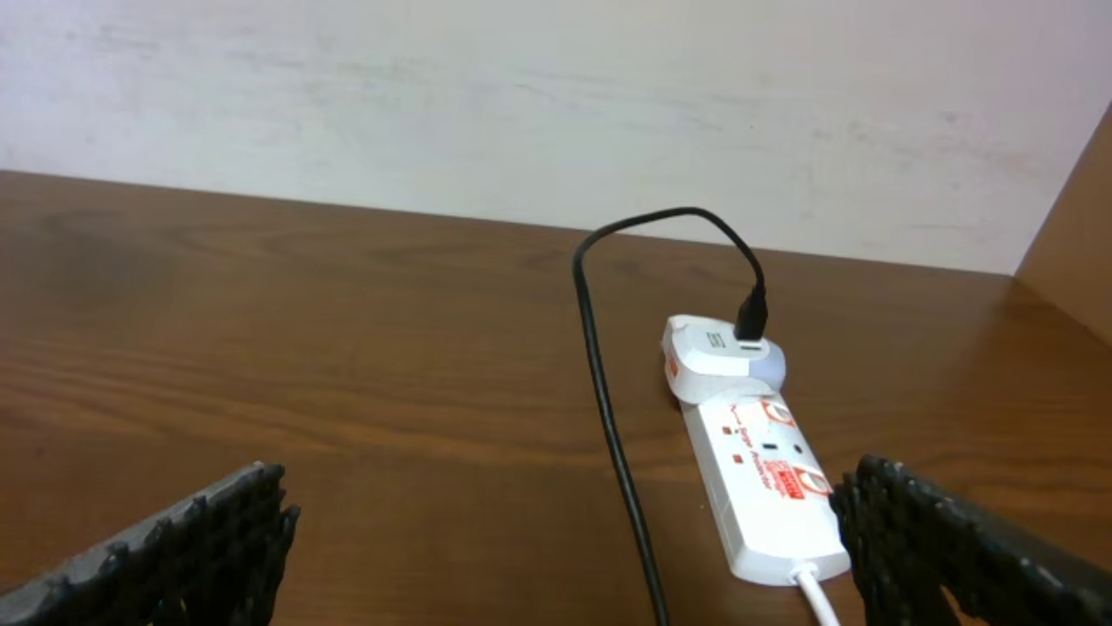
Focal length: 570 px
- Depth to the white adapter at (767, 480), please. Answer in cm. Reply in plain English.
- The range from the camera to the white adapter at (767, 480) is 30.2 centimetres.
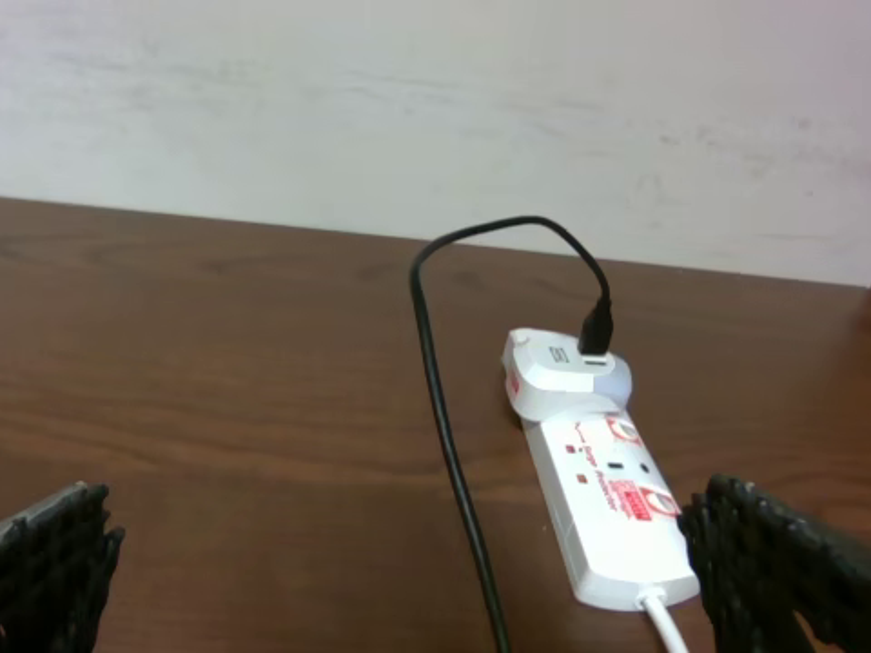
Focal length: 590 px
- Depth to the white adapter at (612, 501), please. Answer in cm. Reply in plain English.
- The range from the camera to the white adapter at (612, 501) is 30.2 centimetres.
